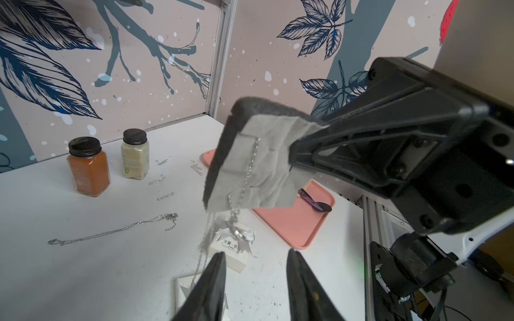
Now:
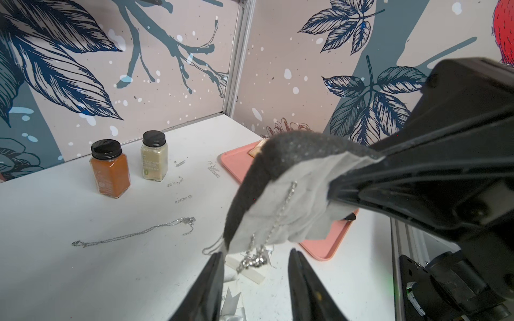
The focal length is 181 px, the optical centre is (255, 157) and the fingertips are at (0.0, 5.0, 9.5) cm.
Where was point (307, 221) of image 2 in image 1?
[274, 183]
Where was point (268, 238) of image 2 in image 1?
[241, 197]
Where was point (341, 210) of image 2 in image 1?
[302, 175]
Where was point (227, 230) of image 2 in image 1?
[206, 192]
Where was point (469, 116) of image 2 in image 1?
[387, 95]
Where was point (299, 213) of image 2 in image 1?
[265, 172]
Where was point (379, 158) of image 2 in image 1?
[324, 125]
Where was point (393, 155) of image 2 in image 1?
[335, 124]
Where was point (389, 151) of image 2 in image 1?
[333, 121]
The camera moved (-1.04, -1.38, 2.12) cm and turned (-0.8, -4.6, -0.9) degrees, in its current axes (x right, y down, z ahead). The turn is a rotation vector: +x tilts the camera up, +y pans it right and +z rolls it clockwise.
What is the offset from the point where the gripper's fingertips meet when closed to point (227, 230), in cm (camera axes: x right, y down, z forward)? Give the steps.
Same point in image 1: (206, 192)
Lens distortion: small
Without the rotation = (206, 192) rotated by (0.8, 4.6, 0.9) degrees = (221, 188)
Disparity in y = 188 - 230 = -42 px
Pixels from centre = 188 - 157 = 31 px
Depth = (focal length * move down - pixels from centre * move ahead) / disparity = (181 * (-1.38) - 31 * 2.12) / (-42) = (-249.78 - 65.72) / (-42) = -315.5 / (-42) = 7.5 cm
Right of the camera = (x - centre x) * depth / focal length = (227 - 255) * 7.5 / 181 = -1.2 cm
Down from the camera = (y - centre y) * depth / focal length = (230 - 157) * 7.5 / 181 = 3.0 cm
From the fingertips = (right, down, depth) - fingertips = (-1.2, 3.0, 7.5) - (0.0, 5.0, 9.5) = (-1.2, -2.0, -2.0) cm
Between the fingers? no
